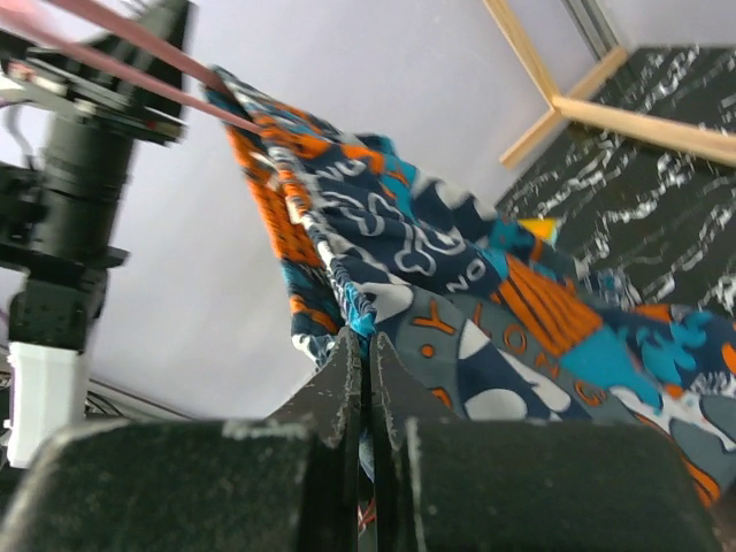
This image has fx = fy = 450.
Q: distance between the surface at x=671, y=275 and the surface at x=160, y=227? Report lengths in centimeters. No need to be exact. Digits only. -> 71
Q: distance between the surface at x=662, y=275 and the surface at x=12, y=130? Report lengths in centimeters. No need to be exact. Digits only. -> 84
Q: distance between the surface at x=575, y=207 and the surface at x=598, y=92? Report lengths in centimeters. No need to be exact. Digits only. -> 25
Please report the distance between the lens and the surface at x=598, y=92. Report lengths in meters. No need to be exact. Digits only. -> 0.76
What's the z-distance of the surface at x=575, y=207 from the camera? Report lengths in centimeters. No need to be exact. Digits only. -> 67
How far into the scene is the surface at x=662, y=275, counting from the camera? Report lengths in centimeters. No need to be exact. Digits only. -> 52
